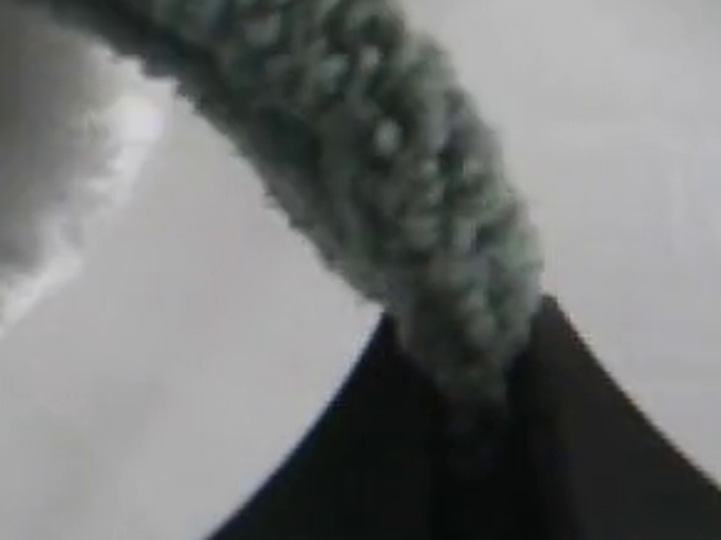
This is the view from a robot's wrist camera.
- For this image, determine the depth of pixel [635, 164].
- 491 mm
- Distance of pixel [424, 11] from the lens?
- 504 mm
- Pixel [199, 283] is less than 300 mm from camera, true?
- No
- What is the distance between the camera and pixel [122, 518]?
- 525 mm
